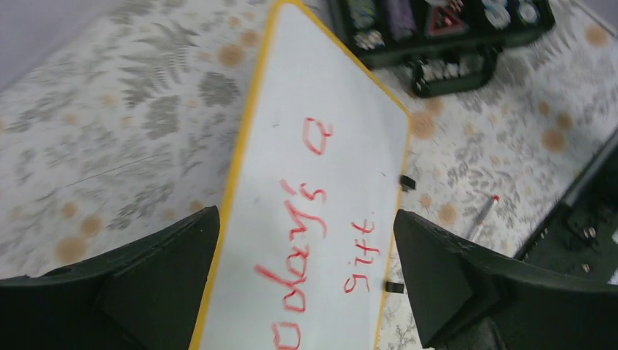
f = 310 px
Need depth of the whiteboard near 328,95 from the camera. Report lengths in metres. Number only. 0.305
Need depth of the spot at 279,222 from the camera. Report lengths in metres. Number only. 0.264
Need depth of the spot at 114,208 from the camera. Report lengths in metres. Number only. 0.434
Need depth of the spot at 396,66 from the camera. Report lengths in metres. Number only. 0.501
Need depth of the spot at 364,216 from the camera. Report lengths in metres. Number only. 0.371
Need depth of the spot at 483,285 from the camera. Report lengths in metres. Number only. 0.073
